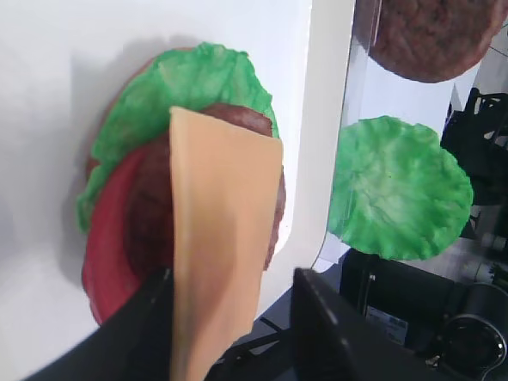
[INFO] claw alignment to the cheese at x=219, y=258: left: 5 mm / up: 0 mm
[INFO] gripper approach distance the cheese at x=219, y=258: 14 mm
